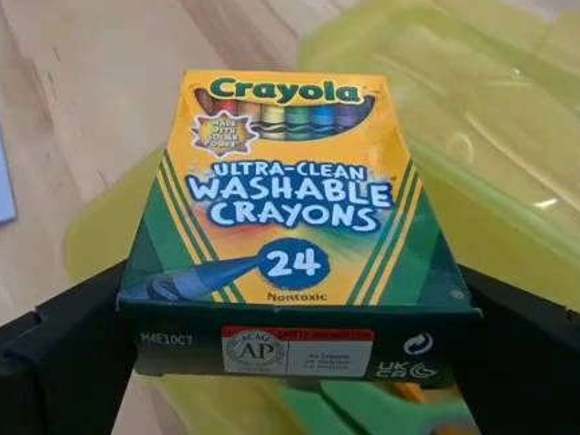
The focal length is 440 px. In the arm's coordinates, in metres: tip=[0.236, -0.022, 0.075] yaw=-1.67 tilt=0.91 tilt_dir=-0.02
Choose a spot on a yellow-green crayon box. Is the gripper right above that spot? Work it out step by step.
Yellow-green crayon box: pixel (294, 280)
Spot straight below the gripper: (291, 273)
Offset right in the picture ≈ 0.000 m
Offset up in the picture ≈ -0.012 m
Picture right, in the arm's axes = (cos(yaw), sin(yaw)) = (cos(-1.67), sin(-1.67)) = (-0.099, -0.995)
Picture up, in the arm's axes = (-sin(yaw), cos(yaw)) = (0.995, -0.099)
Move = offset right × picture right + offset up × picture up = 0.000 × (-0.099, -0.995) + (-0.012) × (0.995, -0.099) = (-0.012, 0.001) m
Target = tip + move = (0.236, -0.022) + (-0.012, 0.001) = (0.224, -0.021) m
Distance to move = √((-0.012)² + 0.001²) = 0.012 m
Lined up (within 0.02 m)? 0.012 < 0.02, so yes
